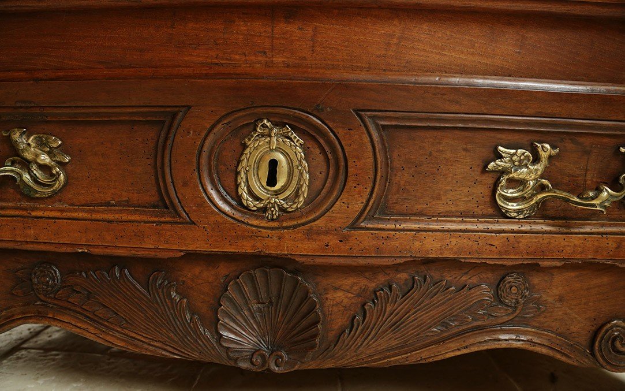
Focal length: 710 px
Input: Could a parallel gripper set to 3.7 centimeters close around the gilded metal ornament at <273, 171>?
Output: no
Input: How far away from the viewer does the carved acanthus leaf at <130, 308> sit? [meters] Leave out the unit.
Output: 0.835
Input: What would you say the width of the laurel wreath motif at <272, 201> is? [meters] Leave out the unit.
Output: 0.078
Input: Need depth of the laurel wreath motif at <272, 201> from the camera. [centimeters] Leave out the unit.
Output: 76.7
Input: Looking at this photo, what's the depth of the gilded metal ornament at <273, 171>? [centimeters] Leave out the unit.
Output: 77.4
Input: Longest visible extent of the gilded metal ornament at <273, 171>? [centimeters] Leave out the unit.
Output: 10.8
